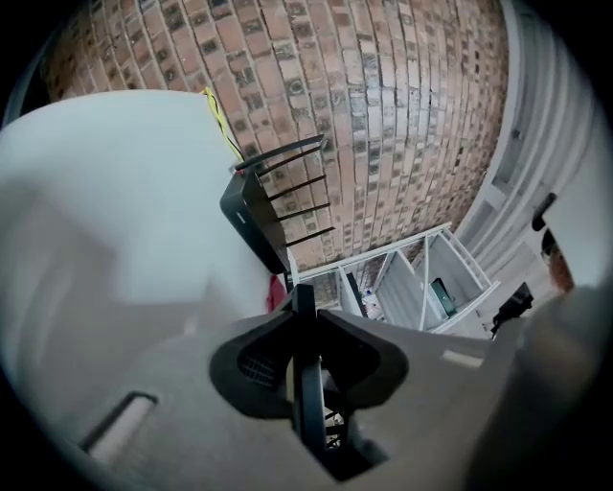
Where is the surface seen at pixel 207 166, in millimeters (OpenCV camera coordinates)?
(-163, -126, 197)

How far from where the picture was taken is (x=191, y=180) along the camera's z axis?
154 mm

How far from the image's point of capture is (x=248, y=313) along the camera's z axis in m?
0.20

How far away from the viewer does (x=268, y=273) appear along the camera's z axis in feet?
1.17

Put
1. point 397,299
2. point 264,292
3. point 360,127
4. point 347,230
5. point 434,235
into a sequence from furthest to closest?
point 397,299 → point 434,235 → point 347,230 → point 360,127 → point 264,292

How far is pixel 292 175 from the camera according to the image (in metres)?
0.49

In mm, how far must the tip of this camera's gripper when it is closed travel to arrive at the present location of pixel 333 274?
1045

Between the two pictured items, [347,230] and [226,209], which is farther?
[347,230]

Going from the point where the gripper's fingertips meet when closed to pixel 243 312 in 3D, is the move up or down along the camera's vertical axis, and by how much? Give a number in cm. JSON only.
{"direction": "down", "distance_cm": 5.1}

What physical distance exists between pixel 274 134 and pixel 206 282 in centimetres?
43.8

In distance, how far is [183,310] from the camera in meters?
0.10

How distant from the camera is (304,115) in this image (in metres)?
0.35

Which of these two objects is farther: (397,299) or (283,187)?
(397,299)

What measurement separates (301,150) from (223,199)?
336 millimetres

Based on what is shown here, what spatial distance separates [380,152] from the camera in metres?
0.47

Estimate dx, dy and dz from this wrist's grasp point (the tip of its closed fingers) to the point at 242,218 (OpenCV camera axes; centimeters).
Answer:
(-11.5, -9.4, 12.4)

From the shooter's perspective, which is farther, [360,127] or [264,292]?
[360,127]

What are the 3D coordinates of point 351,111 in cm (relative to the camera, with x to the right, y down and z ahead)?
(14.7, -41.3, 35.4)

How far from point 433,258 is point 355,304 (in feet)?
3.12

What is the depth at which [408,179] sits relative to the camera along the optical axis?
1.934 ft

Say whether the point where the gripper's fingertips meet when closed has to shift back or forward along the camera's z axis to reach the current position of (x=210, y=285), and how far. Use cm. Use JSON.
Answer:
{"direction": "forward", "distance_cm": 3.7}

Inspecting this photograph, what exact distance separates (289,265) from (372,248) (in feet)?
2.46

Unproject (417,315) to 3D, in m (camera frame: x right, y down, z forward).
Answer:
(0.801, 0.525, 0.821)

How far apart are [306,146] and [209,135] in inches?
11.84

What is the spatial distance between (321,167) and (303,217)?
0.756ft

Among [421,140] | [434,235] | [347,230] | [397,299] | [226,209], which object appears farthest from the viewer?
[397,299]

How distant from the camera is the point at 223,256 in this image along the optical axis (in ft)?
0.63
